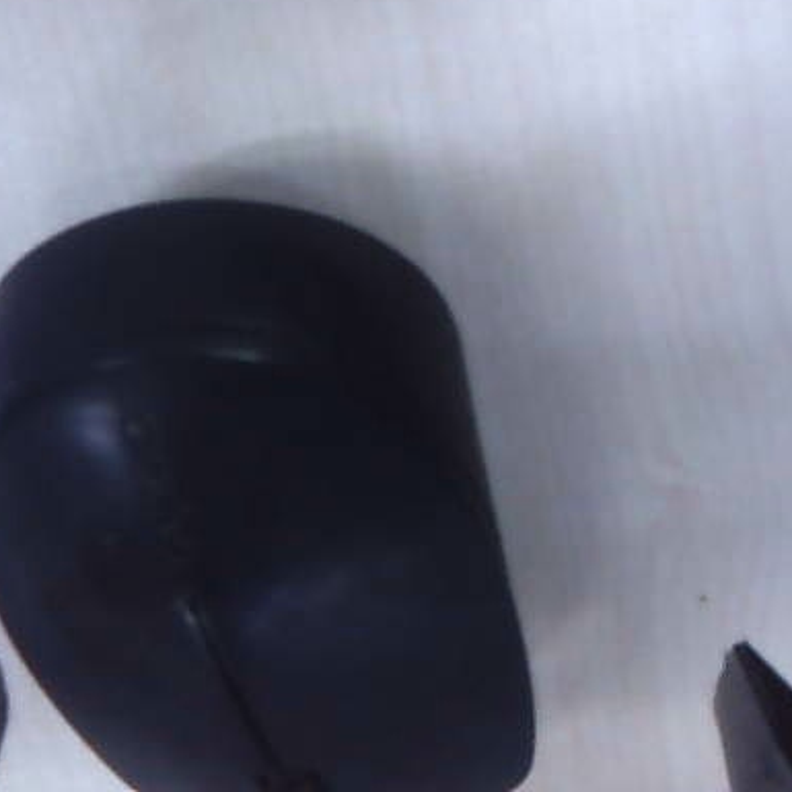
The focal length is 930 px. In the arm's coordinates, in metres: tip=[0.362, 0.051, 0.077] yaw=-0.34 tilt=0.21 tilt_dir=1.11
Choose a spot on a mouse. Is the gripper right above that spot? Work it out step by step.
Mouse: pixel (241, 496)
Spot straight below the gripper: (367, 602)
Gap right in the image ≈ -0.014 m
Gap up in the image ≈ 0.014 m
Image right, in the arm's axes = (cos(yaw), sin(yaw)) = (cos(-0.34), sin(-0.34)) = (0.943, -0.333)
Image up, in the arm's axes = (-sin(yaw), cos(yaw)) = (0.333, 0.943)
Move = gap right · image right + gap up · image up = -0.014 · (0.943, -0.333) + 0.014 · (0.333, 0.943) = (-0.009, 0.018) m
Target = tip + move = (0.362, 0.051) + (-0.009, 0.018) = (0.353, 0.069) m
Distance to move = √((-0.009)² + 0.018²) = 0.02012 m
Lined up (within 0.02 m)? 0.02012 ≥ 0.02, so no
